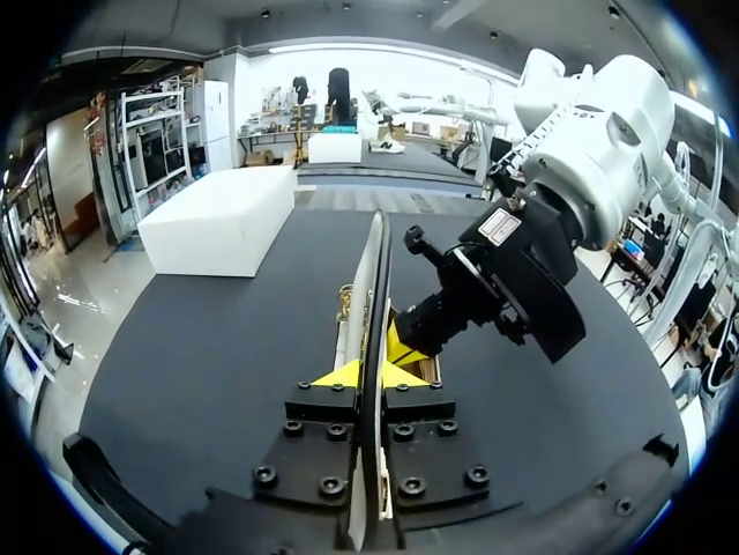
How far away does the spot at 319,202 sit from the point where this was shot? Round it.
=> Close to 82 cm.
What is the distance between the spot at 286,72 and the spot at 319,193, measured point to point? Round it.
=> 509 cm
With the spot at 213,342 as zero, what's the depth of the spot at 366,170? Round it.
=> The spot at 366,170 is 90 cm farther back.
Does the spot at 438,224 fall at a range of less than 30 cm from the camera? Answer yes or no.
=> no
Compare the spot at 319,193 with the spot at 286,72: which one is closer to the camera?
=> The spot at 319,193 is in front.
